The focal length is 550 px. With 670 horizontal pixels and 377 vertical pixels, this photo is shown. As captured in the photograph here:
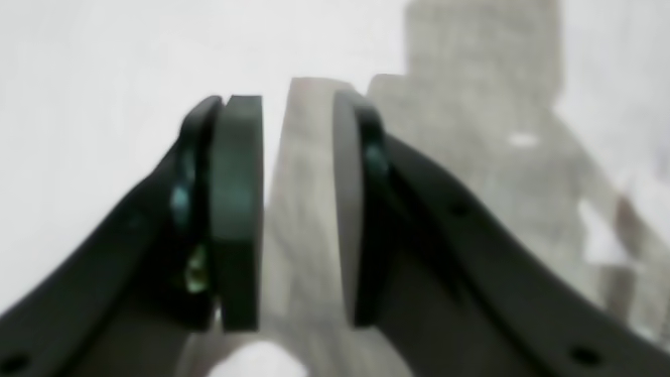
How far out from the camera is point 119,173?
0.18 meters

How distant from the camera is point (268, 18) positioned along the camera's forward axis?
175 millimetres

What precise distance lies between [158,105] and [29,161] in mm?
48

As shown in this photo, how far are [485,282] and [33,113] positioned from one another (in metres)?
0.16

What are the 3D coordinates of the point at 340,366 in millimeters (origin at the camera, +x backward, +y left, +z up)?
(-178, -1, -55)

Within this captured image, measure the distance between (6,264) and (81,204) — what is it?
0.107 ft

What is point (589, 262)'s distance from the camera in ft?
0.56

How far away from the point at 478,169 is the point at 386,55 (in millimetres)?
45

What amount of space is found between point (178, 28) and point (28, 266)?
0.305ft

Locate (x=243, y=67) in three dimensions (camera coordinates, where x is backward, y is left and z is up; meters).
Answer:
(-0.175, 0.030, 0.040)

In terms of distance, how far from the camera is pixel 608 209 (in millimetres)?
171

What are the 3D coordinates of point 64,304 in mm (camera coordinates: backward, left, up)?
(-65, 33, -14)

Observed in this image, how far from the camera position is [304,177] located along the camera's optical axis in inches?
6.94

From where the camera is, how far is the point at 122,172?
0.18 meters

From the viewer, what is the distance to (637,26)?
17.1 centimetres

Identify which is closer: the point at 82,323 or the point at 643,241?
the point at 82,323

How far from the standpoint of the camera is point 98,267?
72 mm

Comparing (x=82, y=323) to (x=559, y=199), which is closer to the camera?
(x=82, y=323)

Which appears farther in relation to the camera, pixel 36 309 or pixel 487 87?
pixel 487 87

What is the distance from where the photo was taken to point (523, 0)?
6.82 inches
